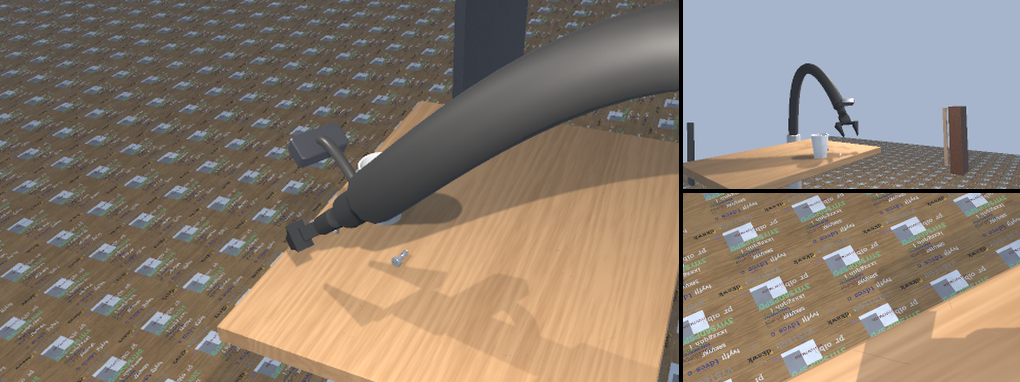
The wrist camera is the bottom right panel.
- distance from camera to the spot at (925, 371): 0.23 metres
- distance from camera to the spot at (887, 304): 1.24 metres
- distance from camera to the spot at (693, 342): 1.21 metres
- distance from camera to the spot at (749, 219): 1.41 metres
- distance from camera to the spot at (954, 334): 0.24 metres
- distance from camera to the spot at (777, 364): 1.17 metres
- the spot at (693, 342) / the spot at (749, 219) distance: 0.39 metres
